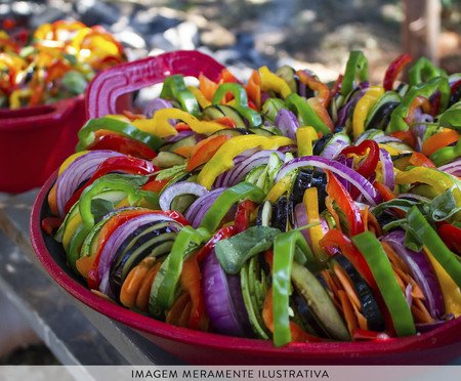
Roughly how long would you say the sliced red onion near (336, 171) is?
a: 8 centimetres b: 4 centimetres
=> a
Give an estimate of the overall length of the sliced green bell pepper near (285, 281).
a: 33 centimetres b: 8 centimetres c: 17 centimetres d: 67 centimetres
=> b
Along its longest axis, how long is the sliced yellow bell pepper near (168, 129)?
a: 5 centimetres b: 9 centimetres
=> b
Guess the length of the sliced eggplant near (319, 302).
a: 7 centimetres b: 3 centimetres
=> a
Given the sliced yellow bell pepper near (168, 129) and the dark eggplant slice near (363, 294), return the one farther from the camera.
a: the dark eggplant slice b: the sliced yellow bell pepper
=> b
